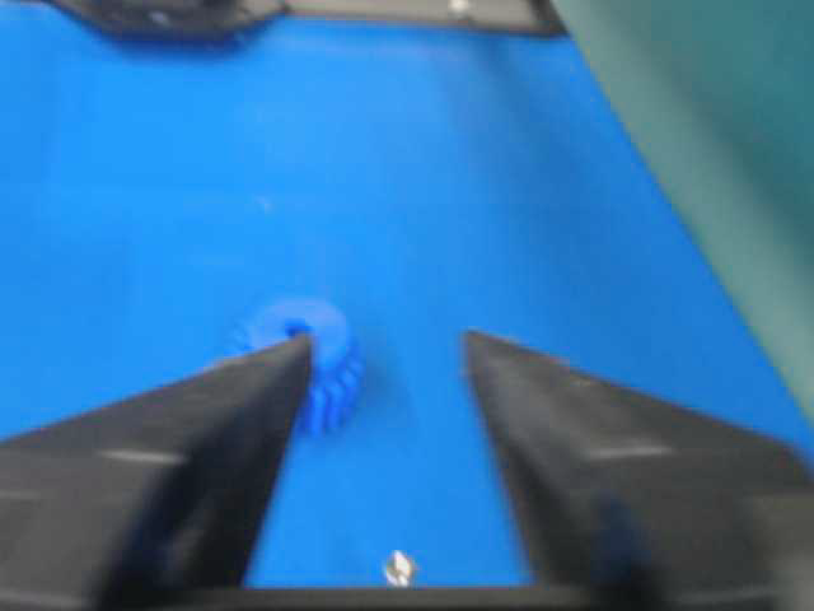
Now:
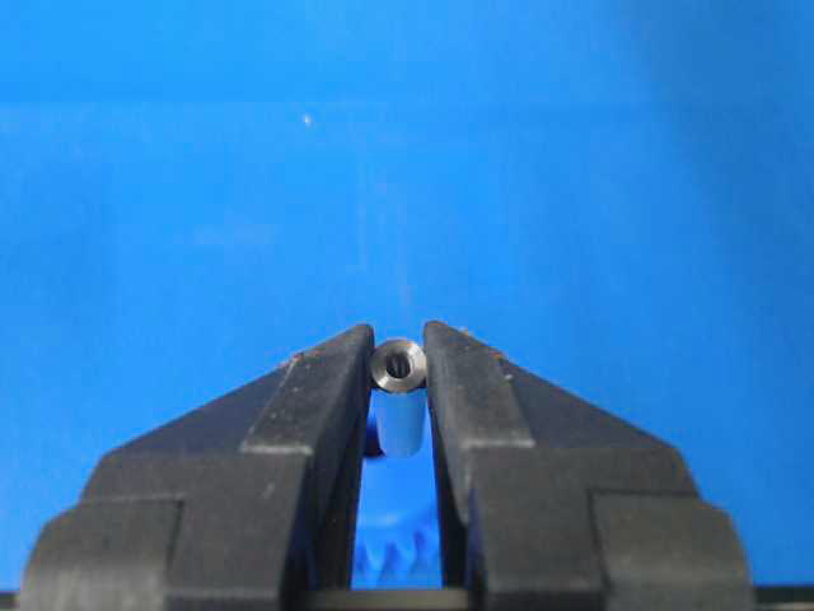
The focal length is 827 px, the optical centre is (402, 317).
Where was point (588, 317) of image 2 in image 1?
[449, 311]
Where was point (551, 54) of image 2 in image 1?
[427, 170]
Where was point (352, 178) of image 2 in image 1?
[293, 234]
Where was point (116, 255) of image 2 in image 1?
[133, 271]
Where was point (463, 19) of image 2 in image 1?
[369, 150]
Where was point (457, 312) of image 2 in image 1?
[362, 306]
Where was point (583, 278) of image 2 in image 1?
[446, 290]
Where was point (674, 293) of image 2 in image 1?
[507, 299]
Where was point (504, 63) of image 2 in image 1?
[396, 174]
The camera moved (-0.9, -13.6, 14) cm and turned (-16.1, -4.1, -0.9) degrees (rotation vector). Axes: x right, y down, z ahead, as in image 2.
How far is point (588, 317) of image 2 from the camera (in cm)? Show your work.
Same point in image 1: (449, 311)
Lens distortion: small
Corrected for the turn = (449, 311) rotated by (16.1, 4.1, 0.9) degrees = (514, 72)
Shift in y = 72 - 317 = -245 px
Pixels from centre = 72 - 317 = -245 px
Depth = (focal length · move down - pixels from centre · move ahead) / shift = (827 · (-13.6) - (-245) · 14) / (-245) = (-11247.2 - (-3430)) / (-245) = -7817.2 / (-245) = 31.9 cm
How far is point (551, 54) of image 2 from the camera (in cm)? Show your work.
Same point in image 1: (427, 170)
Lens distortion: small
Corrected for the turn = (427, 170) rotated by (16.1, 4.1, 0.9) degrees = (497, -90)
Shift in y = -90 - 54 = -144 px
Pixels from centre = -90 - 317 = -407 px
Depth = (focal length · move down - pixels from centre · move ahead) / shift = (827 · (-13.6) - (-407) · 14) / (-144) = (-11247.2 - (-5698)) / (-144) = -5549.2 / (-144) = 38.5 cm
